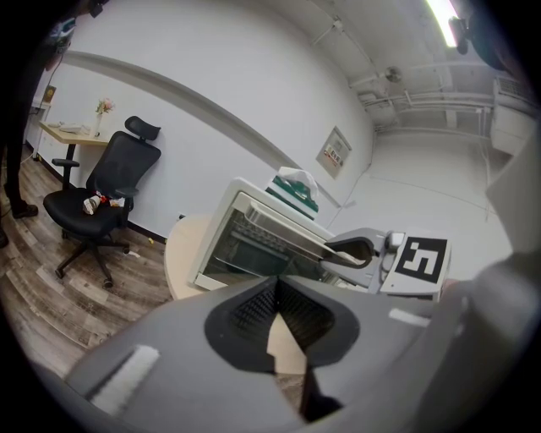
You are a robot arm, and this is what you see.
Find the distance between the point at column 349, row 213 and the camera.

1.63 m.

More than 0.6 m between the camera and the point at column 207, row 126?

Yes.

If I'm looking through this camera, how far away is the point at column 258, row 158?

1.22 m.

